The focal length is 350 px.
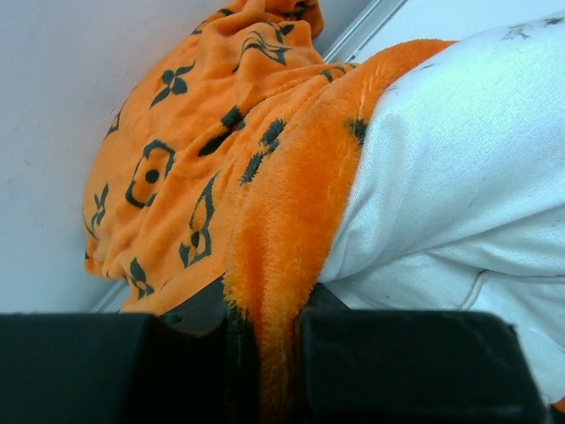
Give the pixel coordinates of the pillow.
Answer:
(459, 195)

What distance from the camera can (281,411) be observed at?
2.79 inches

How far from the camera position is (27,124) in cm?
33.7

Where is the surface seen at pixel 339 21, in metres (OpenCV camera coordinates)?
(0.072, -0.259, 0.455)

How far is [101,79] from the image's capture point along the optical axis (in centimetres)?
34.9

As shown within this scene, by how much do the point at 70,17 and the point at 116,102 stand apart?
0.092 m

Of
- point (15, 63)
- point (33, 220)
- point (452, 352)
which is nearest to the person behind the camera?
point (452, 352)

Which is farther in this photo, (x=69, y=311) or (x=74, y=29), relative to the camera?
(x=69, y=311)

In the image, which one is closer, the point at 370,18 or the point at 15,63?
the point at 15,63

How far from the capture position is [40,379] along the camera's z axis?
0.031m

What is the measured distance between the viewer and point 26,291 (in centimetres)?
48.2

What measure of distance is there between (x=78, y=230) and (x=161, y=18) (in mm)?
294

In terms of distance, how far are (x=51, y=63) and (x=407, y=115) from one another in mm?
350

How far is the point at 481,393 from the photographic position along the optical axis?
3.0 centimetres

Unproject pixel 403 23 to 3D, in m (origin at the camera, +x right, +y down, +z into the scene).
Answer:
(0.147, -0.240, 0.424)

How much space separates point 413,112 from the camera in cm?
9.6

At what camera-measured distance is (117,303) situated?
53.1 centimetres
